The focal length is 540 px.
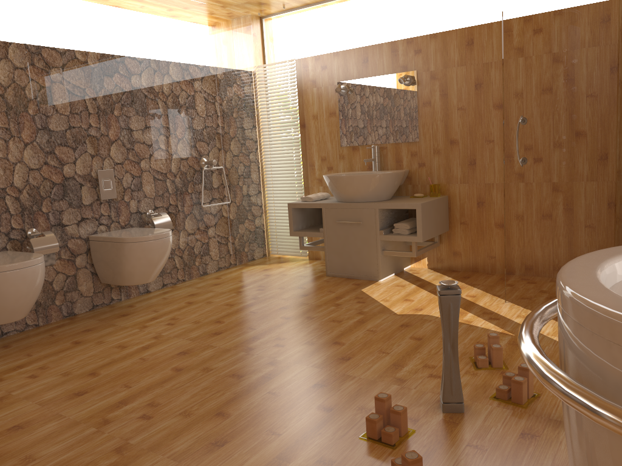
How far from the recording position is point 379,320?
9.96ft

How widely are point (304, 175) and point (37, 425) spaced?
312 cm

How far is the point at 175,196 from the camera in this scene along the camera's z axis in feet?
13.7

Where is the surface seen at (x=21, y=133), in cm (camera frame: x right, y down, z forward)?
(-172, -59, 320)

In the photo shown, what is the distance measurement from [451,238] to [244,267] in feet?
5.86

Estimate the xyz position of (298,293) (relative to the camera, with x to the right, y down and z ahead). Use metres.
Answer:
(-0.09, 0.42, 3.73)

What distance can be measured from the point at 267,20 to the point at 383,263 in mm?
2536

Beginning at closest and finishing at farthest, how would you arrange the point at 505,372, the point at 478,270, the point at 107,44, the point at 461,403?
the point at 461,403
the point at 505,372
the point at 107,44
the point at 478,270

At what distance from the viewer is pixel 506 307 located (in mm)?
3110

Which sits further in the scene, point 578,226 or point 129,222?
point 129,222

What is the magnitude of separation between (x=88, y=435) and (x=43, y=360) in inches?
38.6

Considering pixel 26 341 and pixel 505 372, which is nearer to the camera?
pixel 505 372

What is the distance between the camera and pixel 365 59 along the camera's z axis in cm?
423

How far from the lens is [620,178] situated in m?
2.28

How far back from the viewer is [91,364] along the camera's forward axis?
104 inches

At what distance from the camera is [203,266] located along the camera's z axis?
443 cm

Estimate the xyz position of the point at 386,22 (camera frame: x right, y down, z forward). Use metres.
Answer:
(0.60, -1.66, 4.24)

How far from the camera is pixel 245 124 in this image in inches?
189

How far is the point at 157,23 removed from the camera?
13.0 ft

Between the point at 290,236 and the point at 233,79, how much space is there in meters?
1.48

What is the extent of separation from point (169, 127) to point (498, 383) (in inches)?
119

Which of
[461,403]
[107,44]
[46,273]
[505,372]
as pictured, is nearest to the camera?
[461,403]

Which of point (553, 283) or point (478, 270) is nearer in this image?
point (553, 283)
